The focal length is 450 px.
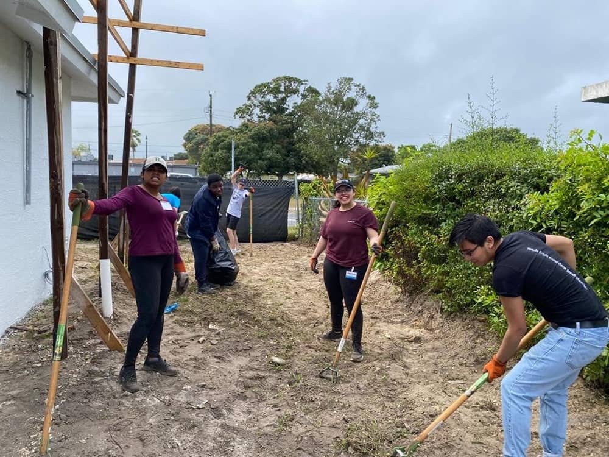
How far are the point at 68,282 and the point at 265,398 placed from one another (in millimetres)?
1790

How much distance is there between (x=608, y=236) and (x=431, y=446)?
2.09m

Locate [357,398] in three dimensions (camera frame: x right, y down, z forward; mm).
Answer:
(445, 1423, 3777)

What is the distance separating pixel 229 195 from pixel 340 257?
8.56 m

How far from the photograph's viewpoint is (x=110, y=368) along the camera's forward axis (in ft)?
13.0

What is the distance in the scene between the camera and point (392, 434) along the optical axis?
3.23m

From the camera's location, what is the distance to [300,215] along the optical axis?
15086mm

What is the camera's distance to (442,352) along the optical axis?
4844mm

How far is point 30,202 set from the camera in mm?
5270

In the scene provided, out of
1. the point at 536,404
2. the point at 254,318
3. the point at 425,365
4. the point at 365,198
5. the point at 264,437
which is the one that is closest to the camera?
the point at 264,437

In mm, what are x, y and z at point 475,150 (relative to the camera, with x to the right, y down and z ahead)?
(2054, -930, 5414)

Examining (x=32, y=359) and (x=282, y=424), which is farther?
(x=32, y=359)

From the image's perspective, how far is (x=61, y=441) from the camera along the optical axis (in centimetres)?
288

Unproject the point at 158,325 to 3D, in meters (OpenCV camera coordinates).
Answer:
(-1.28, 0.85, 3.96)

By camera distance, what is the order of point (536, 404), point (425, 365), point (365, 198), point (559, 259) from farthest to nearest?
point (365, 198)
point (425, 365)
point (536, 404)
point (559, 259)

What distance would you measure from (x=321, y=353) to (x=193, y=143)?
57597 millimetres

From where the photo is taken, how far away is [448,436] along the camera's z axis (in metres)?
3.24

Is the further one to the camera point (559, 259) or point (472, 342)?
point (472, 342)

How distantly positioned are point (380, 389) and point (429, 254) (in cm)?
217

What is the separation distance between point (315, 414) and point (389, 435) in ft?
1.96

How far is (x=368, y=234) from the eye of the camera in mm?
4539

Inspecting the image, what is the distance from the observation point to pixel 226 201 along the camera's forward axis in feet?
42.1

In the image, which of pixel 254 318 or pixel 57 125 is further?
pixel 254 318
